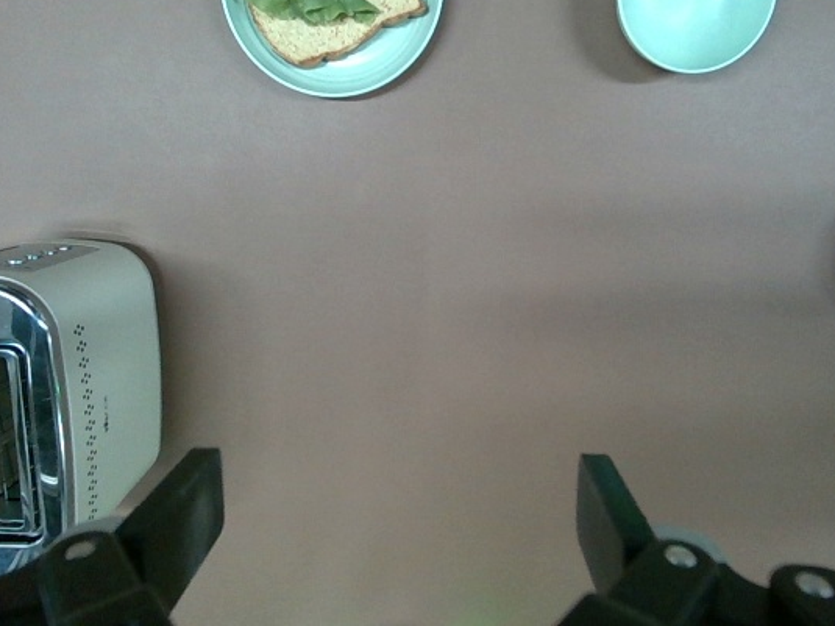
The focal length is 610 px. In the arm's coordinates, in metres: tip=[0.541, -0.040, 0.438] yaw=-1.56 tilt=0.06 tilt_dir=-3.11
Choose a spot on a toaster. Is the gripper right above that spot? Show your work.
Toaster: pixel (47, 336)
Spot straight below the gripper: (428, 255)
Offset right in the image: about -0.274 m
Offset up in the image: about -0.028 m
Image right, in the arm's axes = (cos(yaw), sin(yaw)) = (cos(-1.56), sin(-1.56)) = (0.011, -1.000)
Image up, in the arm's axes = (-sin(yaw), cos(yaw)) = (1.000, 0.011)
Move = offset right * image right + offset up * image up = -0.274 * (0.011, -1.000) + (-0.028) * (1.000, 0.011) = (-0.031, 0.274) m
New position = tip + move = (0.541, -0.040) + (-0.031, 0.274) = (0.510, 0.234) m
Distance to move = sqrt((-0.031)^2 + 0.274^2) = 0.276 m
Lined up (within 0.02 m)? 0.276 >= 0.02, so no
